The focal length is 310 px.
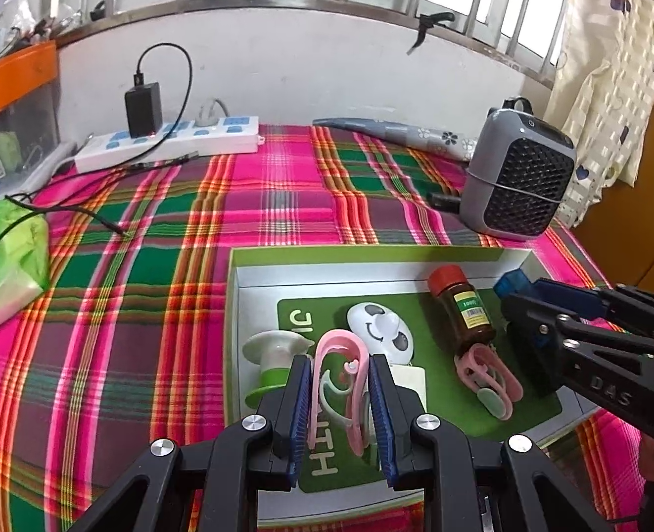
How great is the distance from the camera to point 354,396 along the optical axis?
112mm

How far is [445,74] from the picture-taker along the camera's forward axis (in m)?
0.510

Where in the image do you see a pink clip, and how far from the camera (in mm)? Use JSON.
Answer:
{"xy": [338, 375], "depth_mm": 124}

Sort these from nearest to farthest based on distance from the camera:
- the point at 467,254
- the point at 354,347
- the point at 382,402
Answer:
the point at 382,402 < the point at 354,347 < the point at 467,254

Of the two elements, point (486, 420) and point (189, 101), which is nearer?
point (486, 420)

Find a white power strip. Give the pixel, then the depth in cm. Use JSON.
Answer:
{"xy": [174, 144], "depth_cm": 31.0}

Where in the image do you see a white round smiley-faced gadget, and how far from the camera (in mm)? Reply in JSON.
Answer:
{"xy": [380, 330], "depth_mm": 158}

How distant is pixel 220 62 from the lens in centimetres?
41.7

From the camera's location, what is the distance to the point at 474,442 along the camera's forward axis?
0.066m

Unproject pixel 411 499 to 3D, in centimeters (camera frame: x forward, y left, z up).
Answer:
(9.6, -3.5, -9.6)

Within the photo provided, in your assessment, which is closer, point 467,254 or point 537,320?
point 537,320

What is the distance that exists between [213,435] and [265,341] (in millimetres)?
56

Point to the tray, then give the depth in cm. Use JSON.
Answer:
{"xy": [387, 266], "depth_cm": 20.4}

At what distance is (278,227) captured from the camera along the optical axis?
0.806 feet

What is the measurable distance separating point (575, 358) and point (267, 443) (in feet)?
0.385

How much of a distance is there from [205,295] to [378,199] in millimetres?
180

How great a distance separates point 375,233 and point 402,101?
434 mm

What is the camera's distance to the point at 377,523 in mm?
105

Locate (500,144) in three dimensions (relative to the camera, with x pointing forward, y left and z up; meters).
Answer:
(0.217, -0.148, 0.107)

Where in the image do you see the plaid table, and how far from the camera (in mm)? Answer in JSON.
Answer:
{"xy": [140, 295], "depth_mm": 179}

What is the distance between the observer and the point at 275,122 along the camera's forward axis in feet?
1.714

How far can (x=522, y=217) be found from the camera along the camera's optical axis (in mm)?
256

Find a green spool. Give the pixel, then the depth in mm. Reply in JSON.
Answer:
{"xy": [272, 374], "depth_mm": 130}
